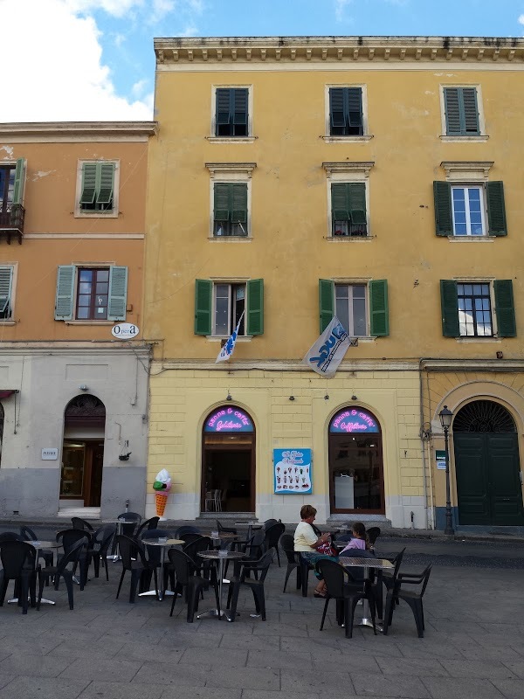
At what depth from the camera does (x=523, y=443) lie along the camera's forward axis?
19172mm

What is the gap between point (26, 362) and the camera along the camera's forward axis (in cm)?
1983

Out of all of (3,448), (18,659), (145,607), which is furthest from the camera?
(3,448)

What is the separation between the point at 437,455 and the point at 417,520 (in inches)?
77.8

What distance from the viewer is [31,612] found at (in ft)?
28.7

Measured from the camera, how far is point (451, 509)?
18625 mm

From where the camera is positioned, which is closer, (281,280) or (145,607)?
(145,607)

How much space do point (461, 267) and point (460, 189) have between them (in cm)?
276

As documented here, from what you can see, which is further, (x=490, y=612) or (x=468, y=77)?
(x=468, y=77)

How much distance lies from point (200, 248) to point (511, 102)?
11.5 meters

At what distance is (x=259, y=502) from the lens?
19016 mm

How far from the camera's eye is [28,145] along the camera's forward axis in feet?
69.8

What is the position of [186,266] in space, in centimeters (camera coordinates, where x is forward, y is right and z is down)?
(2033, -239, -261)

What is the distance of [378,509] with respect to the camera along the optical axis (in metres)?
19.1

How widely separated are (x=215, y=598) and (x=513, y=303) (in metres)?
14.2

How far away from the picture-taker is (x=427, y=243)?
802 inches

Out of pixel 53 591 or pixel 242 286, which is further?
pixel 242 286

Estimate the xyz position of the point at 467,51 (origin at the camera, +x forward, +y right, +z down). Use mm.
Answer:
(21484, 6886, -9985)

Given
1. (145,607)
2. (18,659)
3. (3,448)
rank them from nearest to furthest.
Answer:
1. (18,659)
2. (145,607)
3. (3,448)

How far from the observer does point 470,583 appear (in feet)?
38.5

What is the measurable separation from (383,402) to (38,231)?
1221 centimetres

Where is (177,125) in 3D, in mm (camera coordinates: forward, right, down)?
(21438, -2815, -7483)

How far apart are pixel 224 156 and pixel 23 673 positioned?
1772 cm
